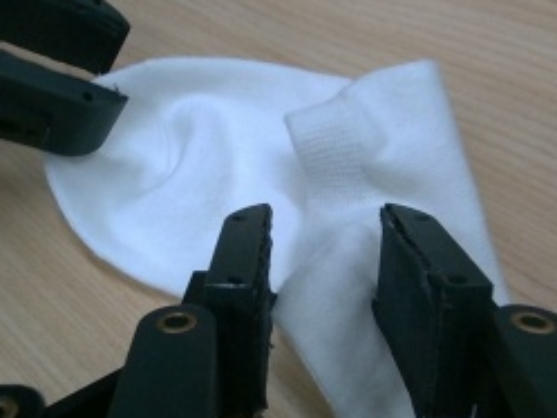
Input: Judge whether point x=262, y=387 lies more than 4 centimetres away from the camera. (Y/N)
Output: Y
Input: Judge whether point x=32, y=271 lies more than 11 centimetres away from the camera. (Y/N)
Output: Y
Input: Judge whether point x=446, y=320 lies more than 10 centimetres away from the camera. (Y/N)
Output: N
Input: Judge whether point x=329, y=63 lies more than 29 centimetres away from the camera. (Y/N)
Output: N
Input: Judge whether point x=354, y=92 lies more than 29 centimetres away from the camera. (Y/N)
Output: N
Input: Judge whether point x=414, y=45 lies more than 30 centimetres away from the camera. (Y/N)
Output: N
